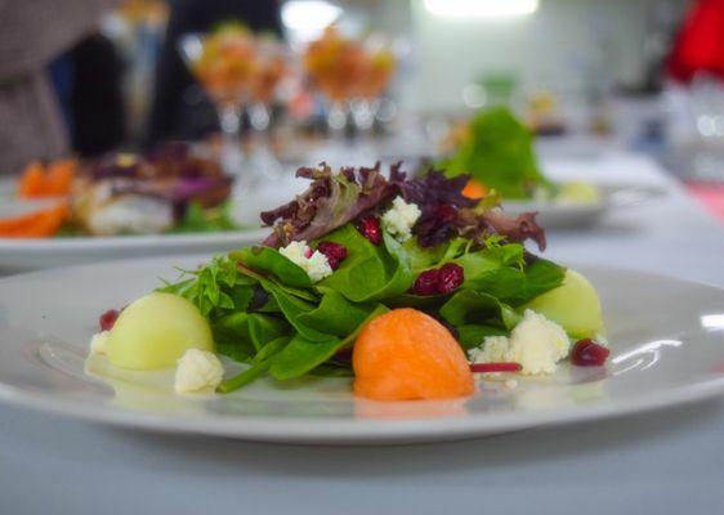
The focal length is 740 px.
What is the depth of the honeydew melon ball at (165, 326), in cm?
20.8
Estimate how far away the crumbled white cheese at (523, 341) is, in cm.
20.8
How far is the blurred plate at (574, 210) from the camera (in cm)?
44.9
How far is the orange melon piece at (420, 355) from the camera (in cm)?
18.4
